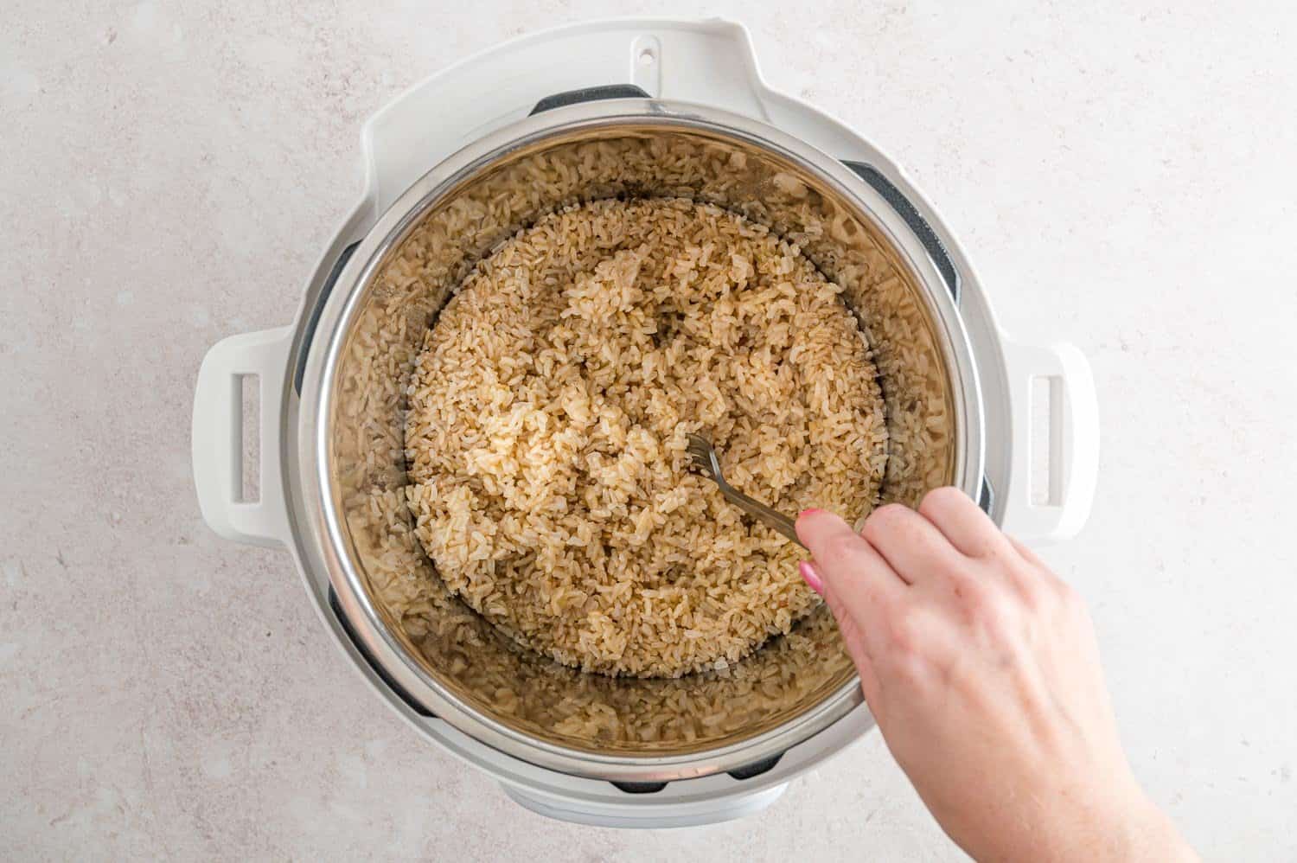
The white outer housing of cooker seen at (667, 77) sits 457 mm from the camera.
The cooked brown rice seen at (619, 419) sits 489 mm from the camera.
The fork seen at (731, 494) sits 467 mm from the camera.
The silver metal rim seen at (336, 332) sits 423 mm from the camera.
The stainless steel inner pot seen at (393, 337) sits 478 mm from the camera.
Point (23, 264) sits 573 mm from the camera.
